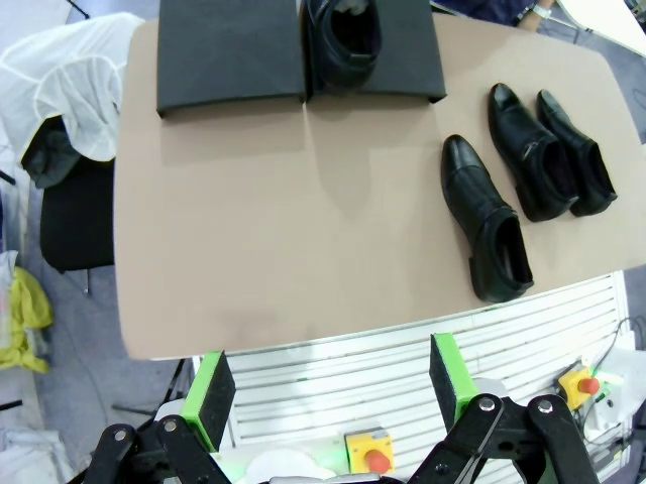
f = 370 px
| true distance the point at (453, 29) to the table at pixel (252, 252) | 60.1 cm |
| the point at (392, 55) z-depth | 50.9 cm |
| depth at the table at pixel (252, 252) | 50.3 cm |
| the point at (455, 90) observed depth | 60.5 cm |
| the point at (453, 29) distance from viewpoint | 63.4 cm |
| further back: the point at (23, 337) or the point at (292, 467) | the point at (23, 337) |
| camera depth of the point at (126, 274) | 46.9 cm |
